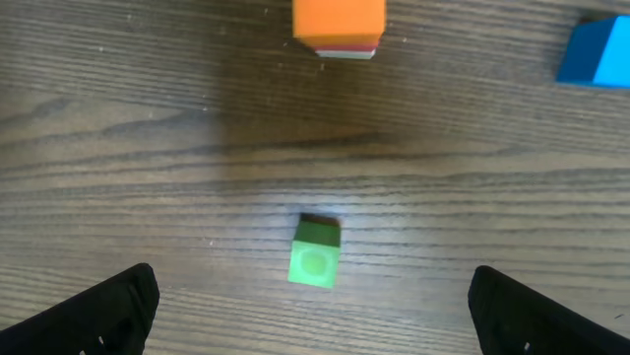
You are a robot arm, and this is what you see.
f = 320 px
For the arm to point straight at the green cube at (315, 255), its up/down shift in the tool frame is 43 millimetres down.
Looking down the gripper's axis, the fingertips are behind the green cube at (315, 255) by 59 millimetres.
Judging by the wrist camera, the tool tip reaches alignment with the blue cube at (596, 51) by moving up.
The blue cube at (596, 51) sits 137 millimetres from the camera.
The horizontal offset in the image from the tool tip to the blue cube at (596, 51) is 119 millimetres to the right.
